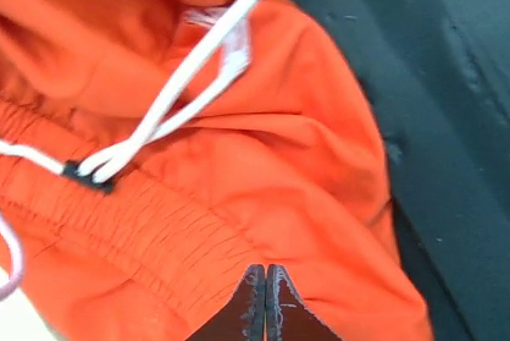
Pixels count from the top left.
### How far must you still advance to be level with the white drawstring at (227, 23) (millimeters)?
Roughly 87 mm.

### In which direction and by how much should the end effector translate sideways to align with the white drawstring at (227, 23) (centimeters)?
1.4 cm left.

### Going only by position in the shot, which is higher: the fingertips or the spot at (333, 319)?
The fingertips.

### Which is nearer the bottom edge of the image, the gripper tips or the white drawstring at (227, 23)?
The gripper tips.

